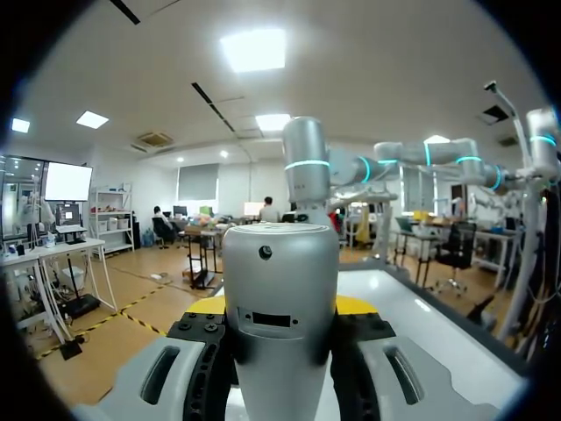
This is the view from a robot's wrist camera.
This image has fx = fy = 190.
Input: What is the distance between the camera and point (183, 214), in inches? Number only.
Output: 190.7
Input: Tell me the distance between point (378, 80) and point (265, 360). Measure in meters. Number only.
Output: 2.684
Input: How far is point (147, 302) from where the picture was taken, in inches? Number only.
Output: 59.2
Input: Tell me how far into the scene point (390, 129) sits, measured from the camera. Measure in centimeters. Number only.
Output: 300.6
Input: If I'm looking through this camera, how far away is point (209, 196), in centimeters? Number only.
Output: 486.2
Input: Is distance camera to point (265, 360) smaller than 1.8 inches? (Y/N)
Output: N
